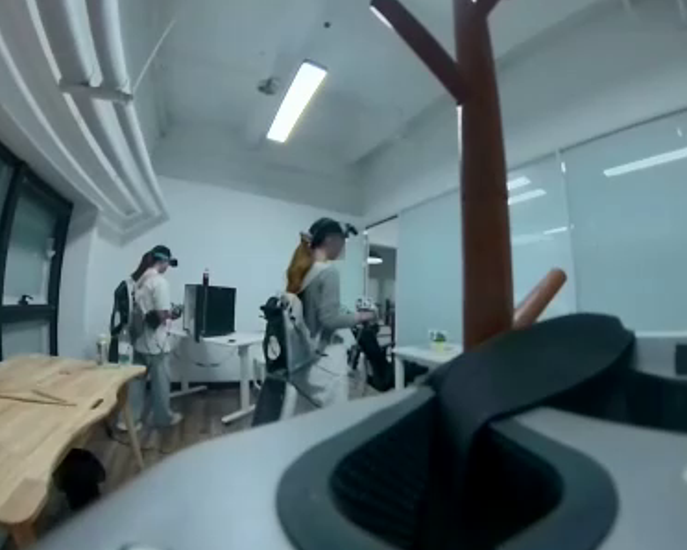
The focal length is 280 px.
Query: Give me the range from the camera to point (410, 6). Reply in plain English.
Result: Point (410, 6) sits about 1.69 meters away.
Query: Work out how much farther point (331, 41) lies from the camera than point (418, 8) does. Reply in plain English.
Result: The gap is 0.49 meters.
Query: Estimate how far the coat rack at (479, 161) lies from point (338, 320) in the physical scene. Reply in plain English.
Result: approx 1.42 meters
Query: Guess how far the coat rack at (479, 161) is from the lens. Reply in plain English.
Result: I'd say 0.15 meters.
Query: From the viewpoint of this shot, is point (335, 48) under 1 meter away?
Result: No
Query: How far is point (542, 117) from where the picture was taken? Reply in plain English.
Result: 1.90 meters from the camera.
